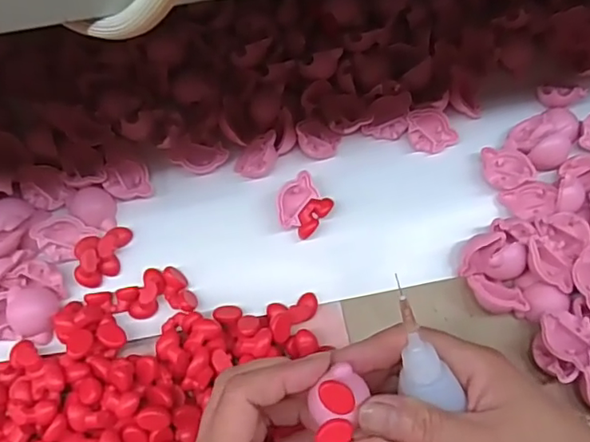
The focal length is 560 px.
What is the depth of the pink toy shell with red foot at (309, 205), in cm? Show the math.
Edge pixels: (282, 187), (318, 227)
Actual size ~ 3.5 cm
Apparent size = sqrt((318 - 282)**2 + (227 - 187)**2) = 54 px
Distance = focal length * actual size / apparent size = 560 * 3.5 / 54 = 36.3 cm
